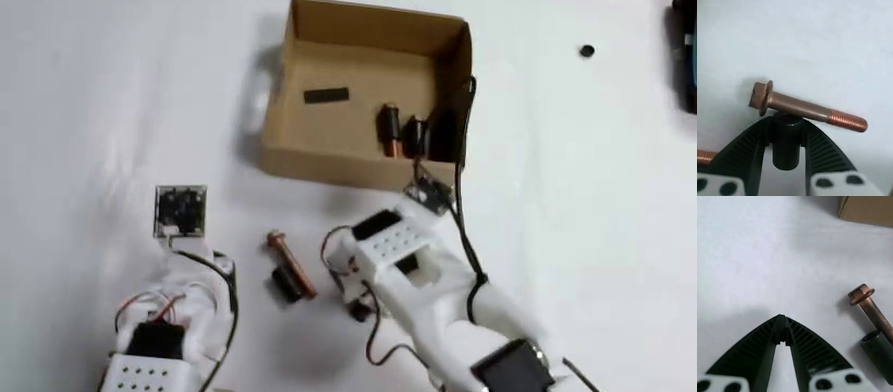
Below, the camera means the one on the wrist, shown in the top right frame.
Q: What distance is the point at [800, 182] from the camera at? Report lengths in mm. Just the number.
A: 150
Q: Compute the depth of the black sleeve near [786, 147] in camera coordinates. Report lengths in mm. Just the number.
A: 117
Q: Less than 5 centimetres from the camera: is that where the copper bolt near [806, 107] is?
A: no
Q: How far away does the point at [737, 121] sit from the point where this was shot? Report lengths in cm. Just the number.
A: 11.8
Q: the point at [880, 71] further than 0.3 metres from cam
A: no
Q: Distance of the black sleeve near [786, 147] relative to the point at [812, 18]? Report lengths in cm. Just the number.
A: 7.7
